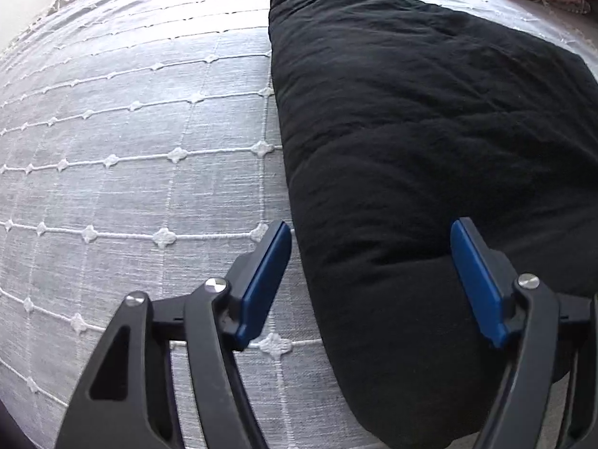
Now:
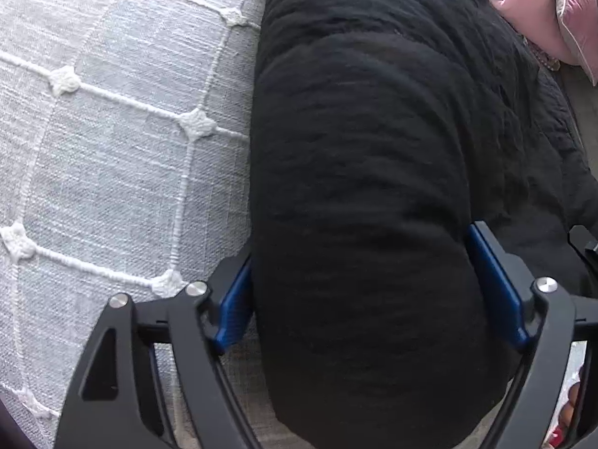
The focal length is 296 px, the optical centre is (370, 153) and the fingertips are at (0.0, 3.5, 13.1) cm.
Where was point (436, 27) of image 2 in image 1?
[397, 100]
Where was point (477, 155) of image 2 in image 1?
[473, 178]
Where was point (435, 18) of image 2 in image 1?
[395, 92]
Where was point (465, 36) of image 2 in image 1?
[431, 87]
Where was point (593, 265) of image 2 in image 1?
out of view
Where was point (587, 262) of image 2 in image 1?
out of view
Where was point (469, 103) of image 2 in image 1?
[450, 143]
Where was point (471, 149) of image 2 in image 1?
[461, 180]
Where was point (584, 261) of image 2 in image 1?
out of view
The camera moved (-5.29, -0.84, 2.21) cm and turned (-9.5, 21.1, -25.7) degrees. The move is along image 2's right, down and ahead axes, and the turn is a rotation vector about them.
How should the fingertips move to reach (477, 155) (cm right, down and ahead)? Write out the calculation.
In image 1: (473, 178)
Lens distortion: small
Without the rotation = (473, 178) rotated by (9.5, -21.1, 25.7) degrees = (354, 146)
Parallax in x = 354 − 477 = -123 px
Pixels from centre = 354 − 370 = -16 px
Depth = (focal length × move right − pixels from centre × move ahead) ÷ parallax = (296 × (-5.29) − (-16) × 2.21) ÷ (-123) = (-1565.84 − (-35.36)) ÷ (-123) = -1530.48 ÷ (-123) = 12.4 cm
Right of the camera ≈ 4.7 cm
Down from the camera ≈ 0.1 cm
Offset = (right, down, depth) − fingertips = (4.7, 0.1, 12.4) − (0.0, 3.5, 13.1) = (4.7, -3.4, -0.7) cm
Would the fingertips close on that exact spot? no
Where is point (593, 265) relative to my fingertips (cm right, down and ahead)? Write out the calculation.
In image 1: out of view, so can't triangulate
Depth by eye ≈ 12.4 cm
Right of the camera ≈ 12.7 cm
Down from the camera ≈ 6.4 cm
Offset = (right, down, depth) − fingertips = (12.7, 6.4, 12.4) − (0.0, 3.5, 13.1) = (12.7, 2.9, -0.7) cm
Would the fingertips close on that exact spot? no
